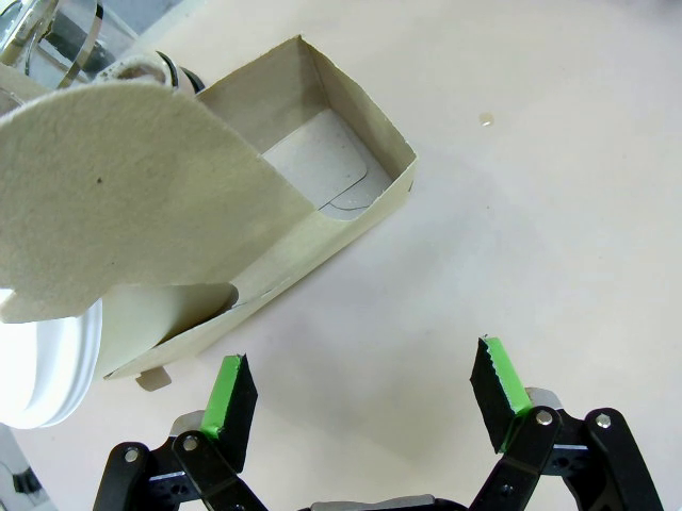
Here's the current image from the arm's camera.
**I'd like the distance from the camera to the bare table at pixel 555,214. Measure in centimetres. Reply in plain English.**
From the lens, the bare table at pixel 555,214 is about 22.5 cm away.

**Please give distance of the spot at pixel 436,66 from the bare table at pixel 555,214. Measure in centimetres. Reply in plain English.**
The distance separating the spot at pixel 436,66 and the bare table at pixel 555,214 is roughly 13.0 cm.

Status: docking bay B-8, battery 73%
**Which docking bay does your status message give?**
B-8

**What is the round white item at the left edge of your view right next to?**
the open cardboard box

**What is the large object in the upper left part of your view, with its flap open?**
a cardboard box

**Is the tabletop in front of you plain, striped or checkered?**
plain

